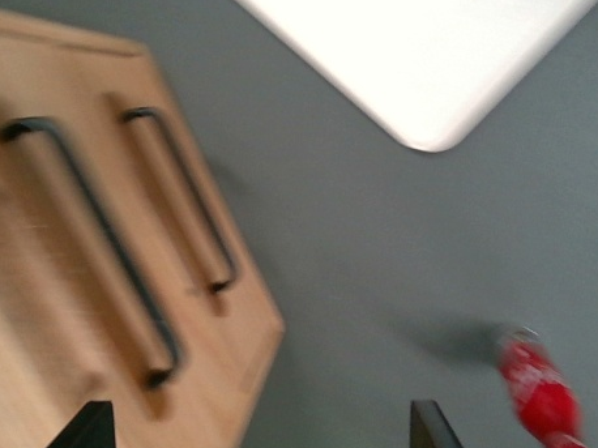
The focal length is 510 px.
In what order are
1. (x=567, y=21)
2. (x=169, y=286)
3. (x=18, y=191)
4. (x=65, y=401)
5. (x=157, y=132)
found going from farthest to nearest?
(x=567, y=21), (x=157, y=132), (x=169, y=286), (x=18, y=191), (x=65, y=401)

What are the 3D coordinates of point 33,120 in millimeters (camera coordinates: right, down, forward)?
(-148, -58, 278)

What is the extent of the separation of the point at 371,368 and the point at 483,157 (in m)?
0.266

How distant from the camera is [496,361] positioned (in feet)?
1.816

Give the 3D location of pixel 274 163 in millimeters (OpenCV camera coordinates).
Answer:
(-26, -64, 537)

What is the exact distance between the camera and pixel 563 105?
47.9 cm

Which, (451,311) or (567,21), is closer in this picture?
(567,21)

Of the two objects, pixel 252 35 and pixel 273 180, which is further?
pixel 273 180

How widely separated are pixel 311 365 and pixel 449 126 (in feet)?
1.016

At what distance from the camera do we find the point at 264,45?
0.508 metres

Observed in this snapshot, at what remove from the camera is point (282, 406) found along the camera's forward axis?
2.016 feet

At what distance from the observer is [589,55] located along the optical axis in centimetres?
46.6

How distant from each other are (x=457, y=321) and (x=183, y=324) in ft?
1.041

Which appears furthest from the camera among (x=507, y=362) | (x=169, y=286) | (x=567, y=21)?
(x=507, y=362)

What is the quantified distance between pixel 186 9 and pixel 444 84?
268mm

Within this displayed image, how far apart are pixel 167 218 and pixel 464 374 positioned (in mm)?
375

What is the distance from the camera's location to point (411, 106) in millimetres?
500

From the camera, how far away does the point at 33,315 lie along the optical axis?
0.809ft

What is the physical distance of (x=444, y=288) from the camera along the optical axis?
543 millimetres

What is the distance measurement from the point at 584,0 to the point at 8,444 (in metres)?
0.541

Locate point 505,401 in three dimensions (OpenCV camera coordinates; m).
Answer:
(0.234, 0.201, 0.566)

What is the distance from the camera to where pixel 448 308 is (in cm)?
54.8

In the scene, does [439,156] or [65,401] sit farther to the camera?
[439,156]
